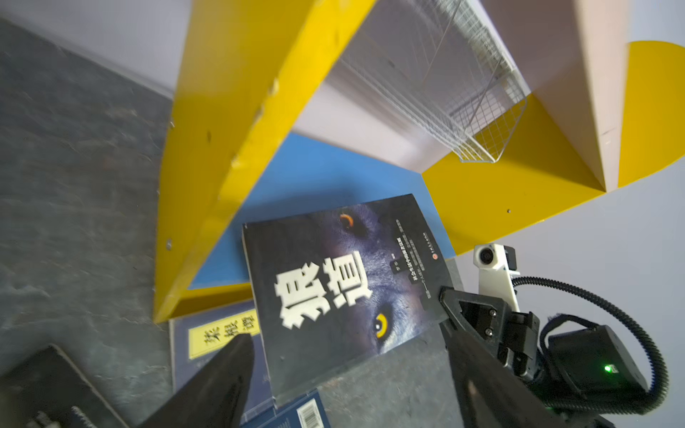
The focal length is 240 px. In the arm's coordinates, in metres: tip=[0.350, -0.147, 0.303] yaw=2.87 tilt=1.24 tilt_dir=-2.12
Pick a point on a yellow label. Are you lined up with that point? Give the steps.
Yellow label: pixel (210, 336)
Going straight down, the gripper lands at: (184, 397)
Offset right in the picture ≈ 0.001 m
Offset up in the picture ≈ 0.052 m
Picture right, in the arm's axes = (cos(yaw), sin(yaw)) = (cos(2.87), sin(2.87)) = (-0.963, 0.268)
Picture up, in the arm's axes = (-sin(yaw), cos(yaw)) = (-0.268, -0.963)
Move = offset right * picture right + offset up * picture up = 0.001 * (-0.963, 0.268) + 0.052 * (-0.268, -0.963) = (-0.015, -0.050) m
Target = tip + move = (0.350, -0.147) + (-0.015, -0.050) = (0.335, -0.197) m
Length of the move = sqrt((-0.015)^2 + (-0.050)^2) = 0.052 m
Lined up (within 0.02 m)? 0.052 >= 0.02, so no
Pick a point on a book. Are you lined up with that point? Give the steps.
Book: pixel (348, 268)
Going straight down, the gripper lands at: (184, 397)
Offset right in the picture ≈ 0.076 m
Offset up in the picture ≈ 0.091 m
Picture right, in the arm's axes = (cos(yaw), sin(yaw)) = (cos(2.87), sin(2.87)) = (-0.963, 0.268)
Picture up, in the arm's axes = (-sin(yaw), cos(yaw)) = (-0.268, -0.963)
Move = offset right * picture right + offset up * picture up = 0.076 * (-0.963, 0.268) + 0.091 * (-0.268, -0.963) = (-0.098, -0.067) m
Target = tip + move = (0.350, -0.147) + (-0.098, -0.067) = (0.252, -0.214) m
Length of the move = sqrt((-0.098)^2 + (-0.067)^2) = 0.119 m
Lined up (within 0.02 m)? 0.119 >= 0.02, so no
